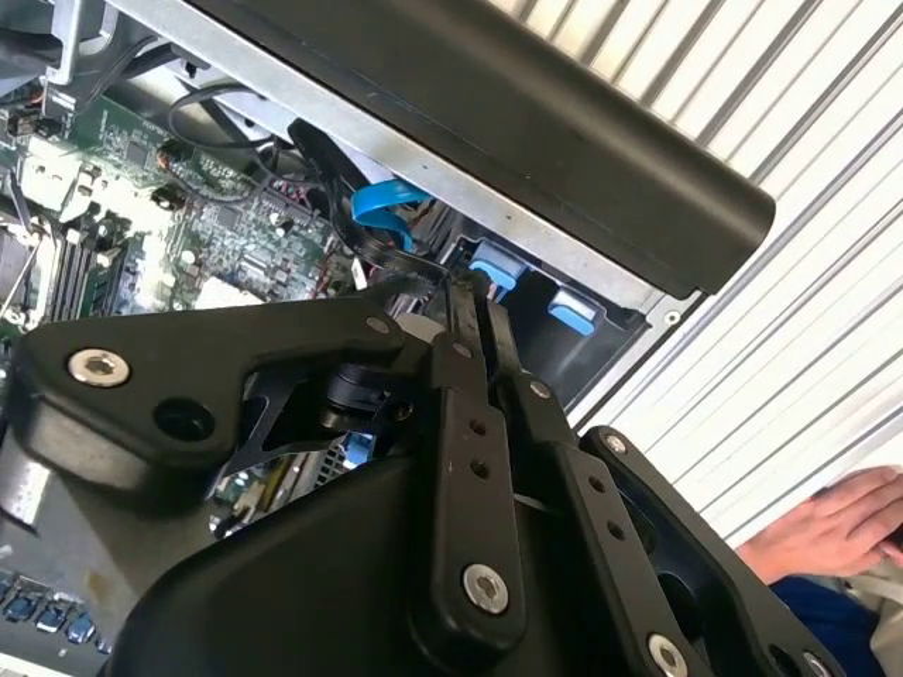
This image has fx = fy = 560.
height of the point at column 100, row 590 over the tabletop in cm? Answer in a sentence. Relative to the tabletop, the height of the point at column 100, row 590 is 28.0 cm.
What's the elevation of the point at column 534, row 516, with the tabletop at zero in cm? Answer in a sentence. Measured up from the tabletop, the point at column 534, row 516 is at 25.3 cm.
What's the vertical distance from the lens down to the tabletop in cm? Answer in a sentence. The camera is 31.4 cm above the tabletop.
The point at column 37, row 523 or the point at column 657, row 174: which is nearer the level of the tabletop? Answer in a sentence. The one that's lower is the point at column 657, row 174.
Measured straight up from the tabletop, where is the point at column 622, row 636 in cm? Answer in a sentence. The point at column 622, row 636 is 27.7 cm above the tabletop.
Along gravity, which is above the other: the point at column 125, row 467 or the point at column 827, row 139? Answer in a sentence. The one that's higher is the point at column 125, row 467.
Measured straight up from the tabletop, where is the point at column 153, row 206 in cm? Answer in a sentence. Relative to the tabletop, the height of the point at column 153, row 206 is 0.0 cm.
